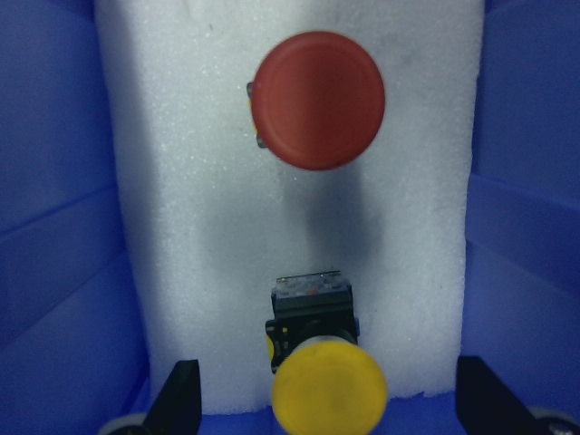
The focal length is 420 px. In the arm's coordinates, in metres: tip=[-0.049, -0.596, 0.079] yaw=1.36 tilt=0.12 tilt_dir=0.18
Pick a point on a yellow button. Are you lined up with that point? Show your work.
Yellow button: pixel (330, 390)
Going straight down, the gripper lands at: (324, 369)
Error right in the picture ≈ -0.001 m
Error up in the picture ≈ 0.007 m (measured parallel to the ground, though from here the point appears below the landing spot)
Picture right, in the arm's axes = (cos(yaw), sin(yaw)) = (cos(1.36), sin(1.36)) = (0.209, 0.978)
Picture up, in the arm's axes = (-sin(yaw), cos(yaw)) = (-0.978, 0.209)
Move = error right × picture right + error up × picture up = -0.001 × (0.209, 0.978) + 0.007 × (-0.978, 0.209) = (-0.007, 0.000) m
Target = tip + move = (-0.049, -0.596) + (-0.007, 0.000) = (-0.056, -0.596) m
Length of the move = √((-0.007)² + 0.000²) = 0.007 m
Lined up (within 0.02 m)? 0.007 < 0.02, so yes
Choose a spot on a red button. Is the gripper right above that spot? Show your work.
Red button: pixel (316, 100)
Going straight down, the gripper lands at: (324, 369)
Error right in the picture ≈ -0.006 m
Error up in the picture ≈ 0.098 m
Picture right, in the arm's axes = (cos(yaw), sin(yaw)) = (cos(1.36), sin(1.36)) = (0.209, 0.978)
Picture up, in the arm's axes = (-sin(yaw), cos(yaw)) = (-0.978, 0.209)
Move = error right × picture right + error up × picture up = -0.006 × (0.209, 0.978) + 0.098 × (-0.978, 0.209) = (-0.097, 0.015) m
Target = tip + move = (-0.049, -0.596) + (-0.097, 0.015) = (-0.146, -0.581) m
Length of the move = √((-0.097)² + 0.015²) = 0.098 m
Lined up (within 0.02 m)? 0.098 ≥ 0.02, so no
